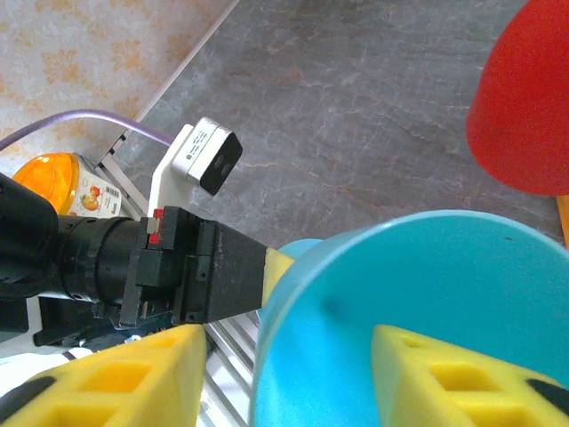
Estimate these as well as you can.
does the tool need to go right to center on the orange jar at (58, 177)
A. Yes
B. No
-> B
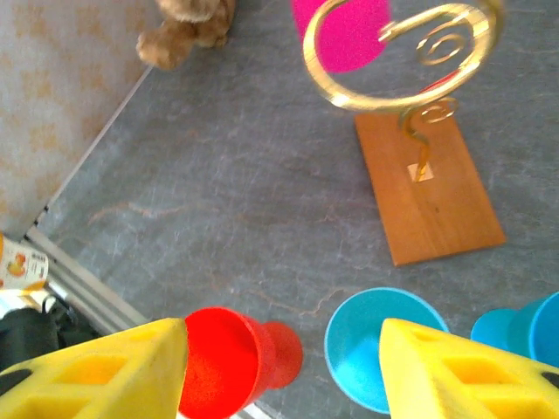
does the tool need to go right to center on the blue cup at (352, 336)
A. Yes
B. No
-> A
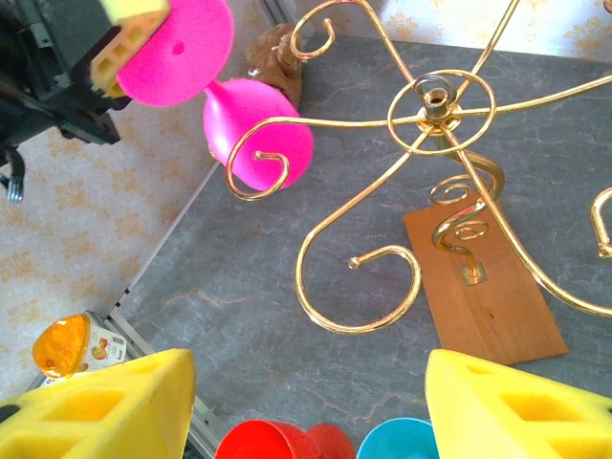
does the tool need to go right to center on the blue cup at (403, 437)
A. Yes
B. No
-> A
